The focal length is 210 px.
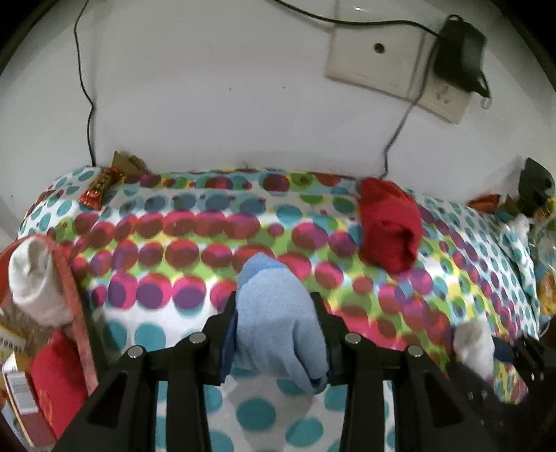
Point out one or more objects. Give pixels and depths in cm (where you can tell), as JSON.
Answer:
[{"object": "candy bar", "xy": [101, 187], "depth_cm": 18.3}, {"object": "red-rimmed basket", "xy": [74, 296]}, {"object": "rolled red sock", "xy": [387, 229], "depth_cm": 14.1}, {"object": "dotted tablecloth", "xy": [195, 243], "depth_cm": 17.1}, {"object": "rolled light blue sock", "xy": [278, 313], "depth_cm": 8.7}, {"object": "white sock", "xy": [33, 278]}]

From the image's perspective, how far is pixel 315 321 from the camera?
0.281 feet

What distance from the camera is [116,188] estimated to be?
20.3 centimetres

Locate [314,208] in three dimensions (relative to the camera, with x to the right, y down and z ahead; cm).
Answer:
(3.9, -3.0, 20.4)

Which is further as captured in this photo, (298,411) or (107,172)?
(107,172)

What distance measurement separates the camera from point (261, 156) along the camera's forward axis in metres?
0.222

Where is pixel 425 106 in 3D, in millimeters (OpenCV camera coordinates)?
(153, -135, 144)

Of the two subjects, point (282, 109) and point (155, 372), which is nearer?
point (155, 372)

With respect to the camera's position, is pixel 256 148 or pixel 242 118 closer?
pixel 242 118

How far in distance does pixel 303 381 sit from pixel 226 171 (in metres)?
0.214

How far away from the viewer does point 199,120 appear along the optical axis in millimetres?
182

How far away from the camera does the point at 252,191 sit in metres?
0.212

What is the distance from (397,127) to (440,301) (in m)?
0.180

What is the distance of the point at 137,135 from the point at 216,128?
0.322 feet

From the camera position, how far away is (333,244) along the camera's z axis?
180 mm

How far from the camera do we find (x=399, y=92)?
0.142 m

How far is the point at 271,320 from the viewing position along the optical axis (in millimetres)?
85

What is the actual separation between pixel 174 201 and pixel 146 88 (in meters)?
0.127
